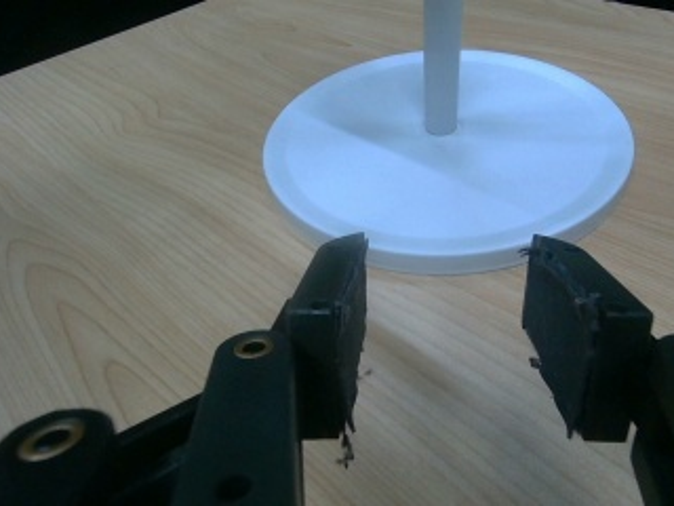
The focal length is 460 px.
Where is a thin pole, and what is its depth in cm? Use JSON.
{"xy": [441, 64], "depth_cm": 23.6}
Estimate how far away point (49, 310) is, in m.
0.209
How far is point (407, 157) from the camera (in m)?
0.254
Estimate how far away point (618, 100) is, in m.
0.298
